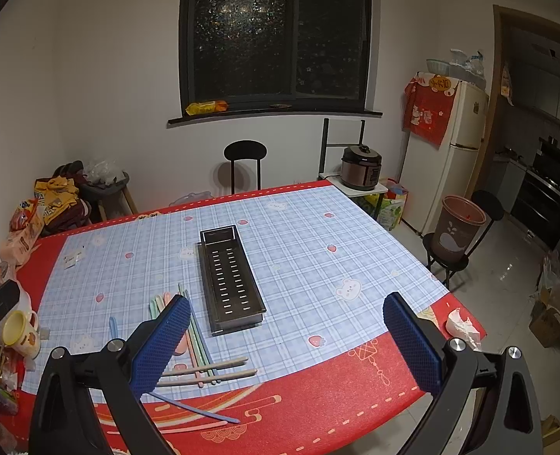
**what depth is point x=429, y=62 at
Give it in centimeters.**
about 127.0 centimeters

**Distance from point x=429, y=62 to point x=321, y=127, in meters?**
about 1.107 meters

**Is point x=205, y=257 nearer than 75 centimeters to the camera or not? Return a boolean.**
true

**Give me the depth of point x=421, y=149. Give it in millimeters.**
about 1621 millimeters

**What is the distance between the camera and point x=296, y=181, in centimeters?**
about 177.6 centimeters

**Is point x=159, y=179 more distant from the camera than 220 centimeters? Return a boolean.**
false

